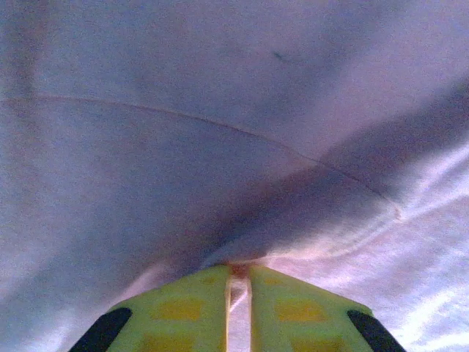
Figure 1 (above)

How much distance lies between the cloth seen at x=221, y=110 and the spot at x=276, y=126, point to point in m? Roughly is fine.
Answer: 0.02 m
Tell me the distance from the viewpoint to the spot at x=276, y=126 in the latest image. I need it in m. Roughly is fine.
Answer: 0.10 m
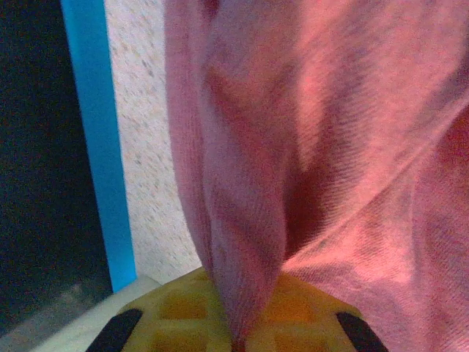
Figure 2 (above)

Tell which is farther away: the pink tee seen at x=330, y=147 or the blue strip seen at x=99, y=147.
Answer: The blue strip
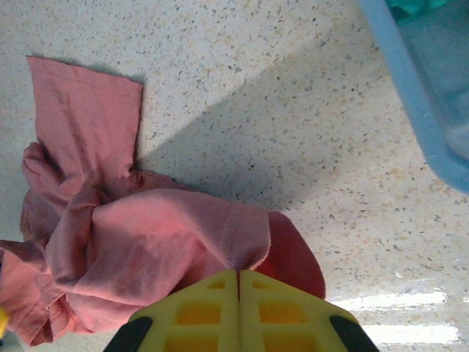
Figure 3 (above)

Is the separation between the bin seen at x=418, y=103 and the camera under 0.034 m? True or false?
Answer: False
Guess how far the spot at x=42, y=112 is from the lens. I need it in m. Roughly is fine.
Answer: 0.35 m
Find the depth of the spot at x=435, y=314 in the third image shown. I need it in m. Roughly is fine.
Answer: 0.16 m
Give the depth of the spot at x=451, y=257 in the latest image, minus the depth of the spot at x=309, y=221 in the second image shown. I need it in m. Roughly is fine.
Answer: 0.05 m
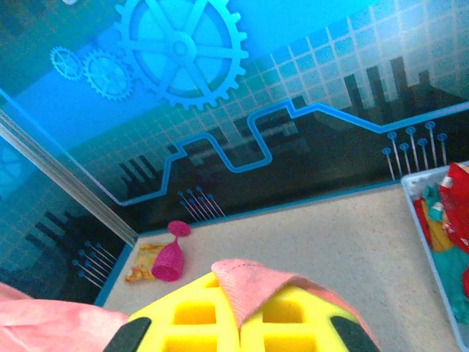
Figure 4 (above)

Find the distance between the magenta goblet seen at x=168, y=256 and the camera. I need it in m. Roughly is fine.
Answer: 0.80 m
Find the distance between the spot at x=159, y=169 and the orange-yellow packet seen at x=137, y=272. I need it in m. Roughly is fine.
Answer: 0.33 m
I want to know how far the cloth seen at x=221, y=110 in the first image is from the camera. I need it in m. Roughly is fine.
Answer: 0.10 m
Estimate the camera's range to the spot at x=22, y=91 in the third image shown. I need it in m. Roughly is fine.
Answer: 0.38 m
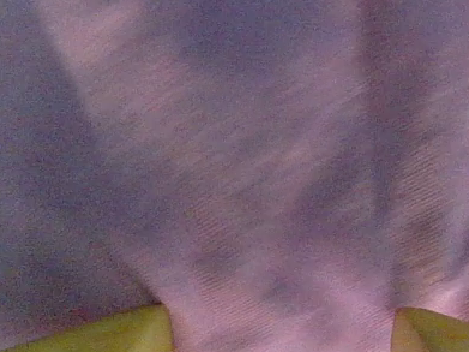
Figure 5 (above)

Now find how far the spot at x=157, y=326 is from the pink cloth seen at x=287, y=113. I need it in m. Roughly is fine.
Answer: 0.05 m
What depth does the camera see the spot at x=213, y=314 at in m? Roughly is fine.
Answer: 0.10 m
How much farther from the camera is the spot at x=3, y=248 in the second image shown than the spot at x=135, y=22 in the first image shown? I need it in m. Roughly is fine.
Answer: 0.15 m
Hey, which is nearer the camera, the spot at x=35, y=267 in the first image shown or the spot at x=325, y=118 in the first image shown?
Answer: The spot at x=325, y=118 in the first image shown
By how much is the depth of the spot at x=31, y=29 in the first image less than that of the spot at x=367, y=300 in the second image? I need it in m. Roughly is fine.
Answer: 0.04 m
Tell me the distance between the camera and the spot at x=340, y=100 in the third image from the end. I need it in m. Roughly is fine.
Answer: 0.17 m
